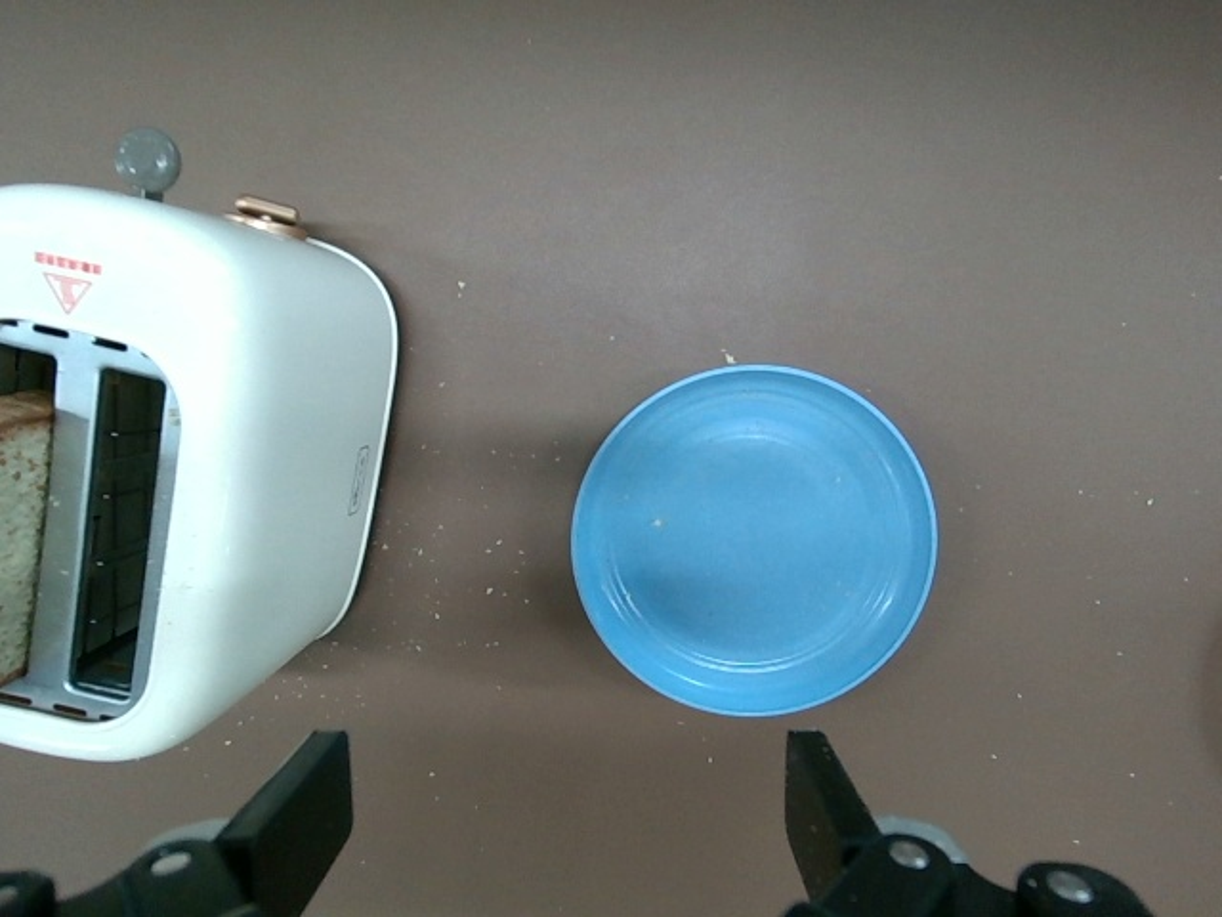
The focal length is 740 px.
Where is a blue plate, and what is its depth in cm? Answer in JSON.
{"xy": [755, 537], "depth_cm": 42.3}
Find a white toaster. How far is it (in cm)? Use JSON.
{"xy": [251, 440], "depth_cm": 28.1}
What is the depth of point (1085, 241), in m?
0.395
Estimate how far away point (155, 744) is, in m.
0.292
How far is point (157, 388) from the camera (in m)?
0.294
